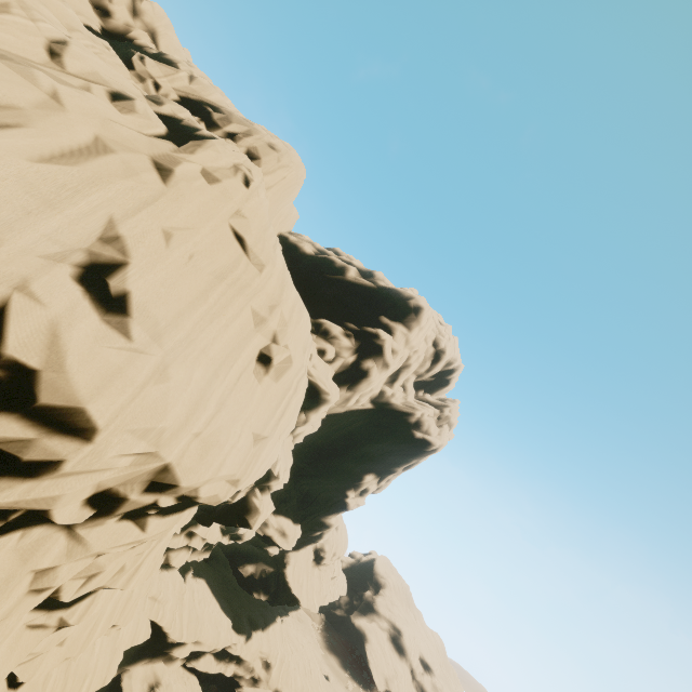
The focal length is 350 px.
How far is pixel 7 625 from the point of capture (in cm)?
826

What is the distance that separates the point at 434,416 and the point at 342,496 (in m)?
14.5

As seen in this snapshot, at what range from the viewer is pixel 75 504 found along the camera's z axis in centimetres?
816

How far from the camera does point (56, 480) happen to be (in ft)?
24.5

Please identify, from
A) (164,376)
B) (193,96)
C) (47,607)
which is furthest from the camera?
(193,96)

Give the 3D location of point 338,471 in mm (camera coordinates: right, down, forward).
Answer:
(-778, 13937, 38281)

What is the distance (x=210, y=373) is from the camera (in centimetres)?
1059

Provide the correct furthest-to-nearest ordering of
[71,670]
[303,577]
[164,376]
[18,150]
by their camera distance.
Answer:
[303,577]
[71,670]
[164,376]
[18,150]

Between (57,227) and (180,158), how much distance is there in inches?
189

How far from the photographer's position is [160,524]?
35.3 ft

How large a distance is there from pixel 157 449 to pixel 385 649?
317 ft

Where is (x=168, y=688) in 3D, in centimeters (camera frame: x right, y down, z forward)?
(-1400, 2694, 2723)

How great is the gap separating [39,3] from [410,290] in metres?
30.5

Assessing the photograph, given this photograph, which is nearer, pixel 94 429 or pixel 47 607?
pixel 94 429

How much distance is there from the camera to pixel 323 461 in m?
37.1

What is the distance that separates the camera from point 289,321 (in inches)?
531

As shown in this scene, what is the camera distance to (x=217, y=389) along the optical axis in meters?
10.7

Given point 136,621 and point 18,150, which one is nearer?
point 18,150

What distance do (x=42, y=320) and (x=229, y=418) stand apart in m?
5.55

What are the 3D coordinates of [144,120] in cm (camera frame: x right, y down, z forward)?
(-642, -717, 1101)

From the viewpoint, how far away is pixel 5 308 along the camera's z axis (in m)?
6.97

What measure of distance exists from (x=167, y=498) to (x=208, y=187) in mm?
9351
